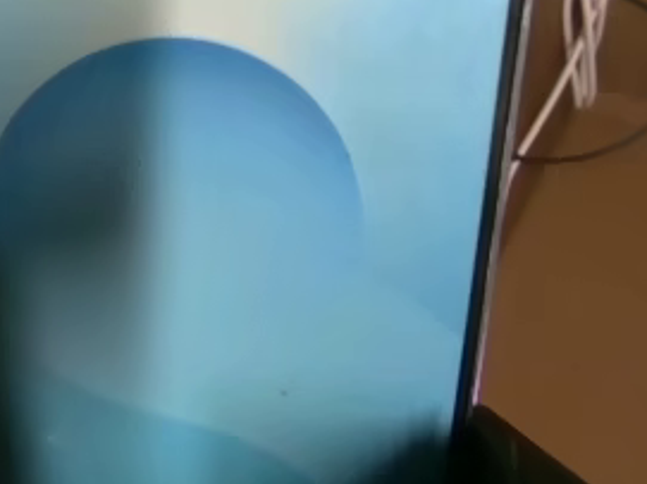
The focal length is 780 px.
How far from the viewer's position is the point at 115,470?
90 millimetres

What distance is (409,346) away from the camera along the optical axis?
0.093 meters

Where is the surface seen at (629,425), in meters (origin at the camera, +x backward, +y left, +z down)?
(-0.820, -0.281, 0.172)

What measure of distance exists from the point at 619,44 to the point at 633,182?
150 mm

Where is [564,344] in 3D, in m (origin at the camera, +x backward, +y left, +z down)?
(-0.860, -0.237, 0.102)

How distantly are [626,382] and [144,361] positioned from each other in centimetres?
81.6

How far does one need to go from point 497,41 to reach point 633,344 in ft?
2.689

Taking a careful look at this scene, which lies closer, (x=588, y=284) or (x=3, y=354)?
(x=3, y=354)

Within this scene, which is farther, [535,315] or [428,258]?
[535,315]

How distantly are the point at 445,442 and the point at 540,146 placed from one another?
0.817 metres

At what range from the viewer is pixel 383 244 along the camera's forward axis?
3.48 inches

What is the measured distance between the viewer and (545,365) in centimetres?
85.7

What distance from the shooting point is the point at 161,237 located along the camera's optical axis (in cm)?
8.3

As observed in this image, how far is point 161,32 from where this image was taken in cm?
7.6

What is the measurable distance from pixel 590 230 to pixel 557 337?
123mm

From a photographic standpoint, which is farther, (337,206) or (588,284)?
(588,284)

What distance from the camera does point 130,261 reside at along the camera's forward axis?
8.3 cm

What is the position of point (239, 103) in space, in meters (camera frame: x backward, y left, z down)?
(-0.080, 0.009, -0.014)

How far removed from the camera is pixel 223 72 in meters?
0.079

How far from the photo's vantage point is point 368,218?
0.087 m
